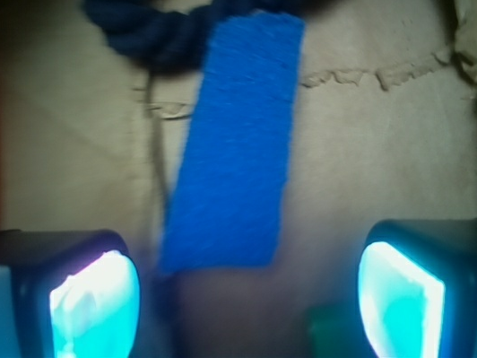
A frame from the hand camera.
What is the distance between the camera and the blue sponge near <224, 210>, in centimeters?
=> 7.5 cm
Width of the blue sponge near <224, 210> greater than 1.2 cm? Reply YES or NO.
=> YES
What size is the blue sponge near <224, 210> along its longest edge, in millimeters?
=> 68 mm
